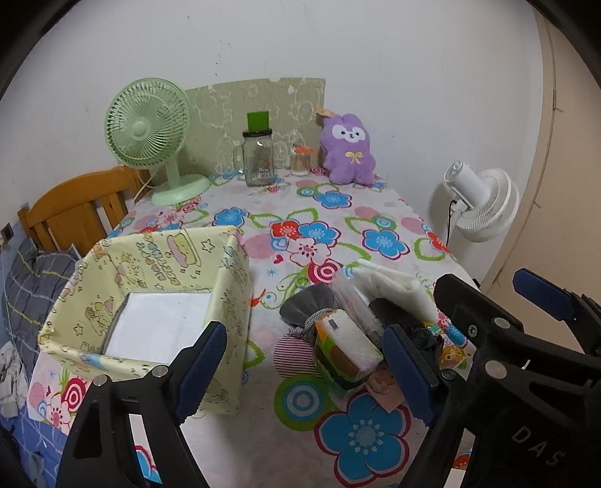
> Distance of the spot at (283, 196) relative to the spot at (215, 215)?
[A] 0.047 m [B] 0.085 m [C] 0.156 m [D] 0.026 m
C
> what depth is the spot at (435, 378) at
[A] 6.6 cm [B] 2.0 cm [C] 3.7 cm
A
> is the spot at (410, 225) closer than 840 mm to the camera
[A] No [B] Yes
B
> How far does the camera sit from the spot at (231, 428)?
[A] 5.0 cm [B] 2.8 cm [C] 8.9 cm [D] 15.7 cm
D
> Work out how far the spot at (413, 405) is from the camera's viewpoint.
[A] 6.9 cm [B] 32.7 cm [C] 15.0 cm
A
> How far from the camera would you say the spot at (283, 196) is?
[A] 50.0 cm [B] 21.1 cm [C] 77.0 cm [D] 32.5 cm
A
